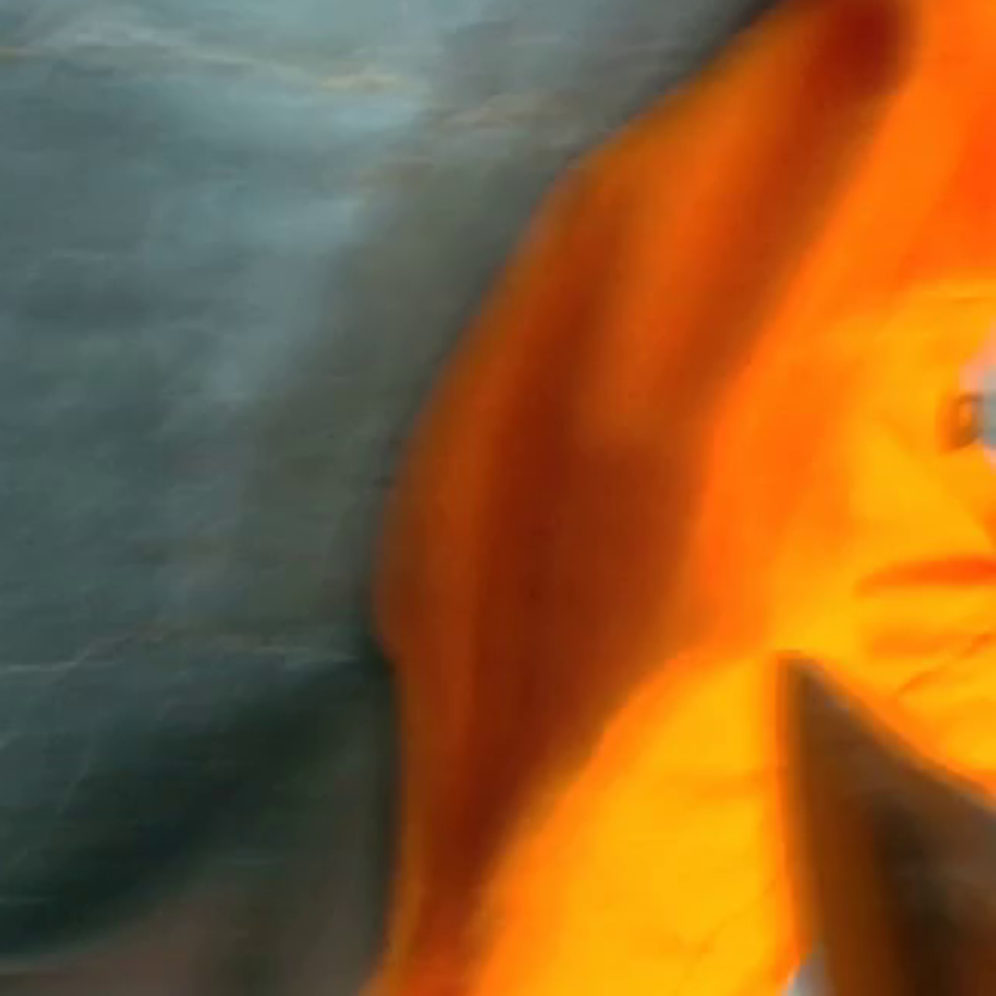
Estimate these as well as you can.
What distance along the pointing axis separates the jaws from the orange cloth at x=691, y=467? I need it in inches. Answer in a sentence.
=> Along the tool axis, the orange cloth at x=691, y=467 sits beyond the tool tip by 0.3 inches.
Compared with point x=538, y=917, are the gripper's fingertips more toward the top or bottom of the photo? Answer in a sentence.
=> The gripper's fingertips are nearer the top of the photo than point x=538, y=917.
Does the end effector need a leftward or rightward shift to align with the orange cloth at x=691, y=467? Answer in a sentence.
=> The side of the gripper that the orange cloth at x=691, y=467 is on is the right.
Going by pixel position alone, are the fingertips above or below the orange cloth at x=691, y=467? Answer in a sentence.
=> The fingertips appear below the orange cloth at x=691, y=467 in the picture.
